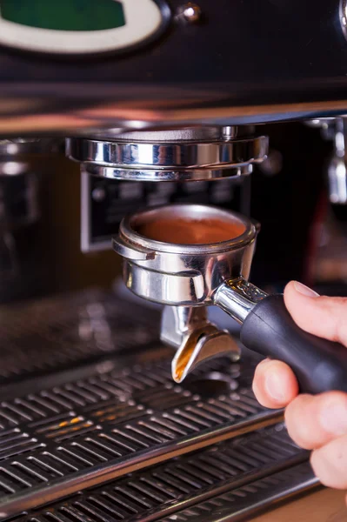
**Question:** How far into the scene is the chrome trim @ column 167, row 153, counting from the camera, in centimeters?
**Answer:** It's about 50.2 centimeters away.

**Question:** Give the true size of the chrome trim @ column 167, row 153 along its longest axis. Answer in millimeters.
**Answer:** It's 105 millimeters long.

